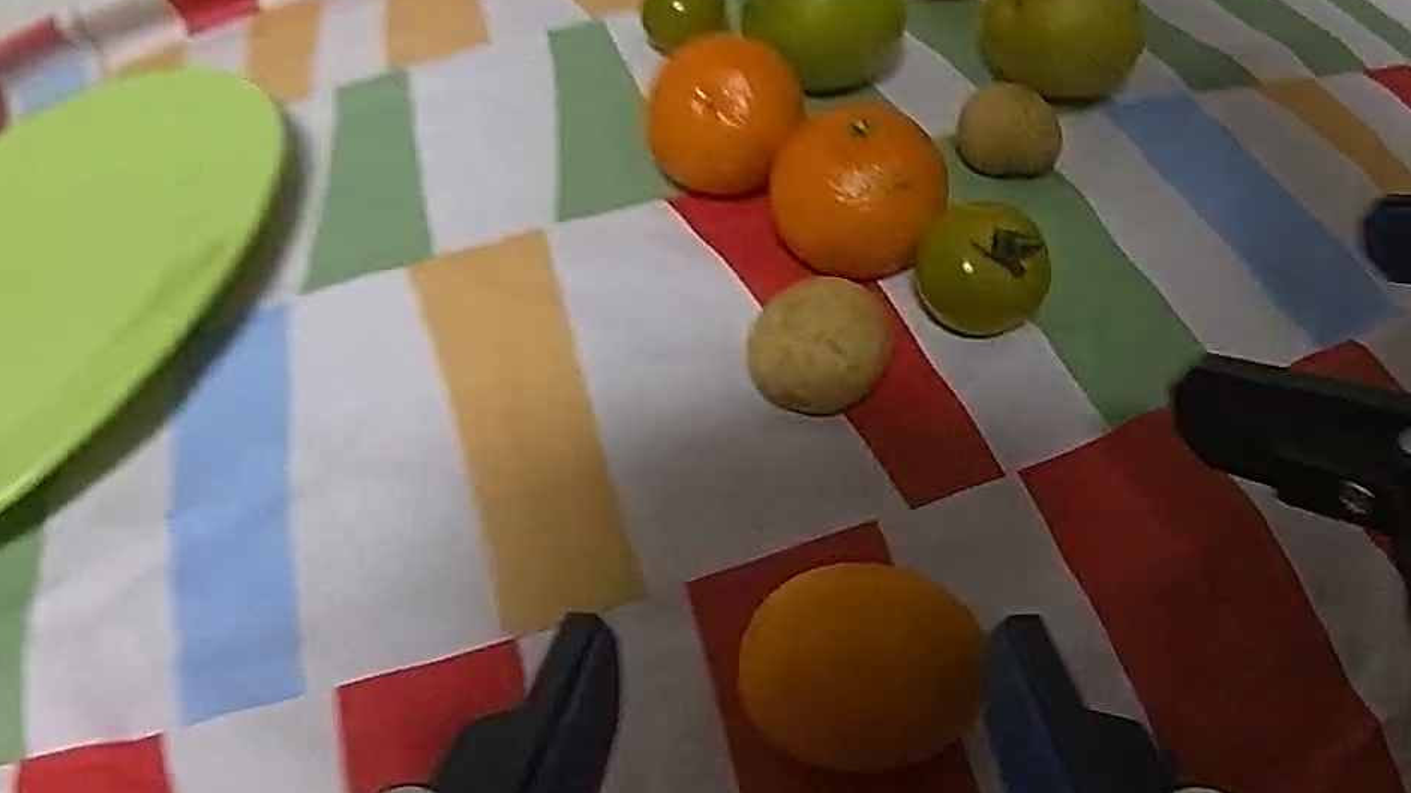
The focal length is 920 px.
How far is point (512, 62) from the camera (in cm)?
28.8
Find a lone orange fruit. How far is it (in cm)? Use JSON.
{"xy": [861, 666], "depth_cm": 12.7}
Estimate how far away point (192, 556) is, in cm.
16.1
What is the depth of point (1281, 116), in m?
0.274
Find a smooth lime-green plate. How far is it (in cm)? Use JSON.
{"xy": [18, 329], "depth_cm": 20.2}
